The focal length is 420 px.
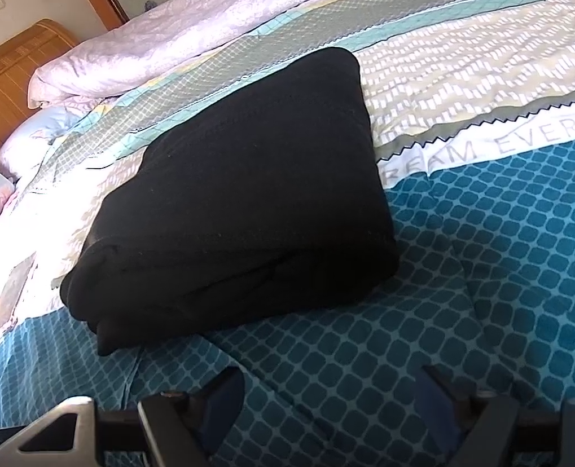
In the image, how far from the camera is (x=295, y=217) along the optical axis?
19.7cm

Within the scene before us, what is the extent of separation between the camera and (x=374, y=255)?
186mm

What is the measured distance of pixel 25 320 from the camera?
0.39 metres

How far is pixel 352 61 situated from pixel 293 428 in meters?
0.26

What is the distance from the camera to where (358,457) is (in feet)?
0.53

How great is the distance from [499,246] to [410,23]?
17.64 inches

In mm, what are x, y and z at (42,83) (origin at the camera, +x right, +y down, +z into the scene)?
(-836, -523, 1196)

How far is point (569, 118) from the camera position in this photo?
247 millimetres

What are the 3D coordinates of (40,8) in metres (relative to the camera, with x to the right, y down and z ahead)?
(-1.293, -1.187, 1.683)

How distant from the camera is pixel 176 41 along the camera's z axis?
3.504ft

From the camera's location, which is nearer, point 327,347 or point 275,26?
point 327,347

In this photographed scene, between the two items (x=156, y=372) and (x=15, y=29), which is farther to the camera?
(x=15, y=29)

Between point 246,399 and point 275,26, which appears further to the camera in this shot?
point 275,26

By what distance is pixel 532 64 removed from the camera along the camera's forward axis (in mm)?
314

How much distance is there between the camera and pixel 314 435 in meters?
0.17

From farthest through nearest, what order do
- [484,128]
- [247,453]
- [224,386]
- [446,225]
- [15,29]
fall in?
[15,29] > [484,128] > [446,225] > [247,453] > [224,386]

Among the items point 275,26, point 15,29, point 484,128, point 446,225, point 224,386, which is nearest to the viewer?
point 224,386

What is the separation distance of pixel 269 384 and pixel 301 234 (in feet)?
0.24

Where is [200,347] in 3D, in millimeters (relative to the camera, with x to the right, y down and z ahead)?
(-51, 63, 231)

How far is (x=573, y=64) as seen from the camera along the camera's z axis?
11.68 inches

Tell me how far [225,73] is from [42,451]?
2.388 feet

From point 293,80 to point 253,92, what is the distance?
31 mm

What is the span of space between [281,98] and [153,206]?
0.361 ft
